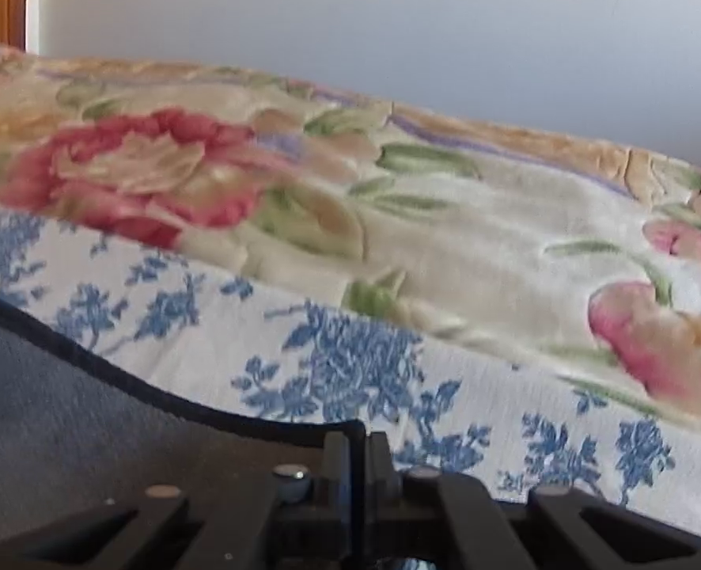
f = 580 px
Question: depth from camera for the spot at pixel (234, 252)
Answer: 324 mm

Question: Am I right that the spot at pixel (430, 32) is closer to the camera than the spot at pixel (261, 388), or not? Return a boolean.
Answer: false

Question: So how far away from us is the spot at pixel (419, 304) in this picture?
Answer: 300 mm

